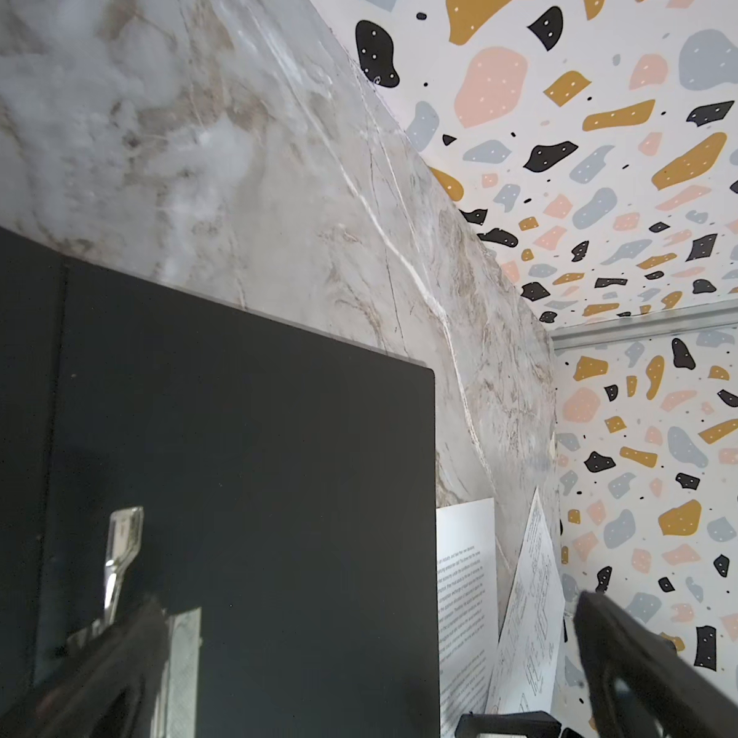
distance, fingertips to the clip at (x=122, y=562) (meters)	0.085
